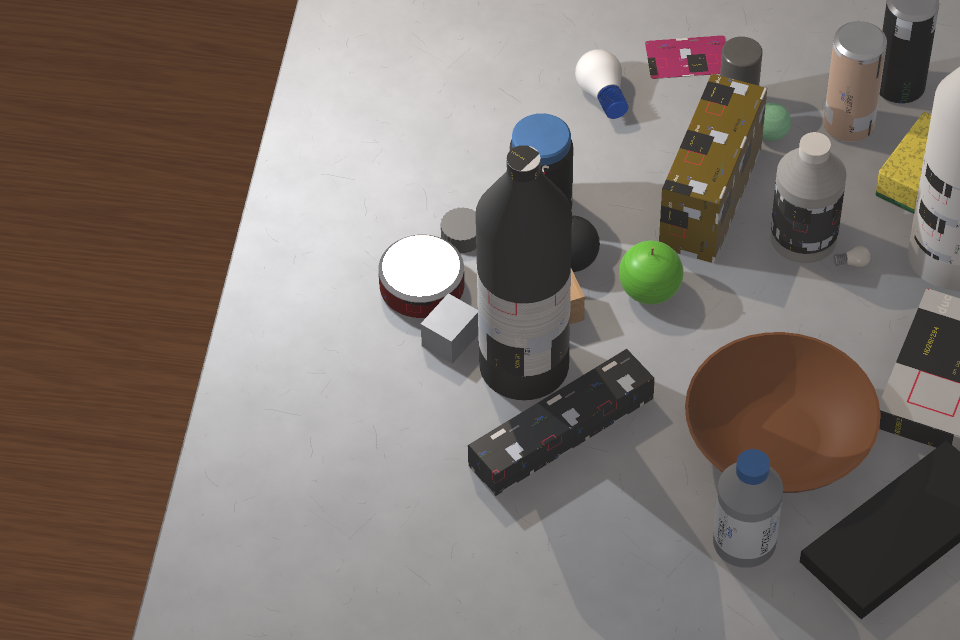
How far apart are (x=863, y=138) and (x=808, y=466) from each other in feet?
1.364

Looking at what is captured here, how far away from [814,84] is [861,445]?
1.584 ft

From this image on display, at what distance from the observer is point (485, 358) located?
2693 millimetres

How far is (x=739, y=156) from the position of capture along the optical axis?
2.772 metres

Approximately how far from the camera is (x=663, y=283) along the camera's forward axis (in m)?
2.740

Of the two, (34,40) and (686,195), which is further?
(34,40)

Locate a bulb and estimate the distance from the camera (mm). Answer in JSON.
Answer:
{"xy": [602, 81], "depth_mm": 2907}

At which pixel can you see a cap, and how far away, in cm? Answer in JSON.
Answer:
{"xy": [460, 229], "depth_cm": 281.5}

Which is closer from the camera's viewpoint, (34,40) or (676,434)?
(676,434)

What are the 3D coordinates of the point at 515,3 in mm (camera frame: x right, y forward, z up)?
(38, 3029, 342)

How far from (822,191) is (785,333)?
147mm

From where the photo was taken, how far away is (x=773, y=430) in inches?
105.61

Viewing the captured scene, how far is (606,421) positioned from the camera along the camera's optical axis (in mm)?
2682

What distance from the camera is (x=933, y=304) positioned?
2.739 metres

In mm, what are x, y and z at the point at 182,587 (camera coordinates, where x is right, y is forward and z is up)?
(-275, 2591, -248)

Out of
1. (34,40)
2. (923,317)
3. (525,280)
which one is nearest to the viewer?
(525,280)

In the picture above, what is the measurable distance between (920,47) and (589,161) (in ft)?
1.173

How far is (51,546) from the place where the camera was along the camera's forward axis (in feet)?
12.208

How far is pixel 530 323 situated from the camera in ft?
8.576
